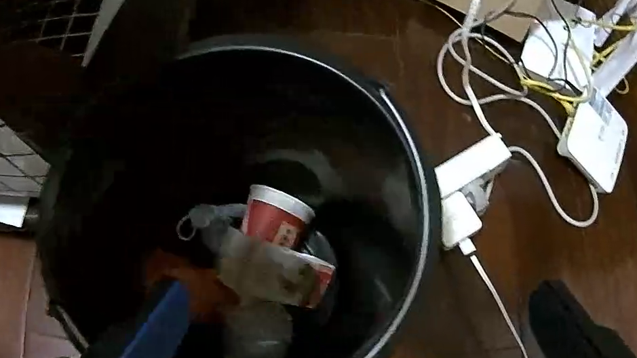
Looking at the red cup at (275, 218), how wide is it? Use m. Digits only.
0.062
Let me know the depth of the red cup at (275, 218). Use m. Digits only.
0.410
